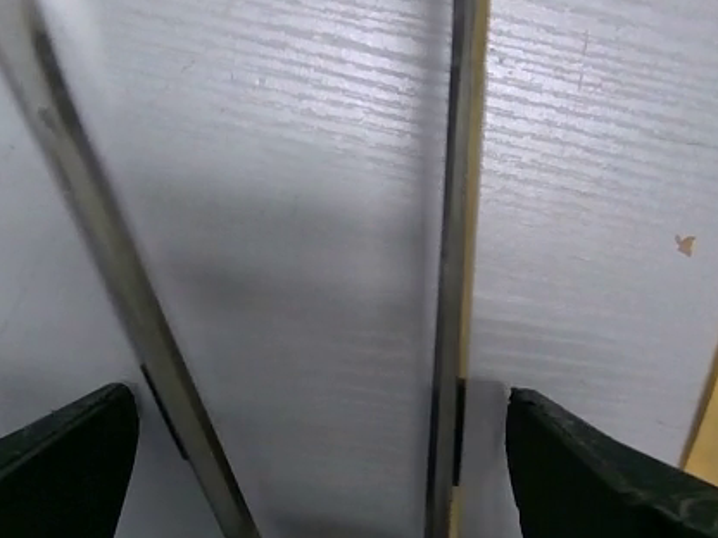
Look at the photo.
**Say the depth of the spot at x=446, y=56. (in cm) Format: JSON**
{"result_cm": 14.3}

**Find the distance between the spot at x=221, y=212 and the camera. (in cm) Format: JSON**
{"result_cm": 14.4}

**What is the true 3D distance from the spot at x=446, y=56 to the spot at x=591, y=437 (cm)? Format: JSON**
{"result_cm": 8.1}

**What depth would a depth sensor at the camera report for the spot at x=551, y=181 (cm)? Format: JSON**
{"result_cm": 14.8}

